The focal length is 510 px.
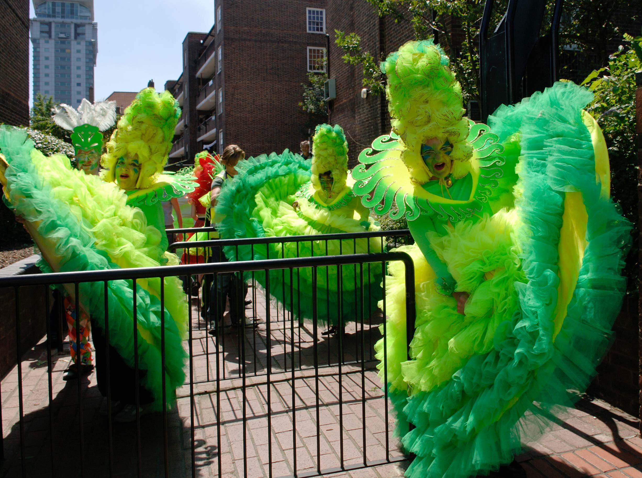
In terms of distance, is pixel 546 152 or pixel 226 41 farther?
pixel 226 41

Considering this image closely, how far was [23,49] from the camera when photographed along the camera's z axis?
15.4m

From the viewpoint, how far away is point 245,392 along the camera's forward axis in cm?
383

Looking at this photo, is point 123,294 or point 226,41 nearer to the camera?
point 123,294

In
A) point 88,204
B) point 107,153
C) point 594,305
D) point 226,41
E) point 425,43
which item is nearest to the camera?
point 594,305

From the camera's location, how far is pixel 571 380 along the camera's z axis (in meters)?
2.27

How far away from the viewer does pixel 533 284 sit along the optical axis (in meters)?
2.27

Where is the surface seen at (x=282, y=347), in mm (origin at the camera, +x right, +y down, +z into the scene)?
(-408, 1162, 5398)

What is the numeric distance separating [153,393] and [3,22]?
14113 mm

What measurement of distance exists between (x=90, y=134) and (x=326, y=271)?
98.1 inches

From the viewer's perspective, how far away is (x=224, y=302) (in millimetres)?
5590

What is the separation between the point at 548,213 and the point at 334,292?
3117 millimetres

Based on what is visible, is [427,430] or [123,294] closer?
[427,430]

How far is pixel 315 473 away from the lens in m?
2.85

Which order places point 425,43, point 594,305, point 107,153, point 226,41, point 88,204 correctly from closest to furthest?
point 594,305 → point 425,43 → point 88,204 → point 107,153 → point 226,41

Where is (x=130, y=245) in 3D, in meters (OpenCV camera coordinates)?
(-1.27, 0.05, 3.38)

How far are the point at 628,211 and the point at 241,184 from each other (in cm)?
399

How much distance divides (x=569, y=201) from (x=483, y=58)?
102 inches

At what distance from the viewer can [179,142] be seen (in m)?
59.9

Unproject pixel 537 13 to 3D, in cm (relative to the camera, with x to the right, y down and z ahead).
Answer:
(181, -188, 422)

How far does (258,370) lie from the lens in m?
4.70

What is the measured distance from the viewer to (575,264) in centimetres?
228

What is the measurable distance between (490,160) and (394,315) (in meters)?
1.05
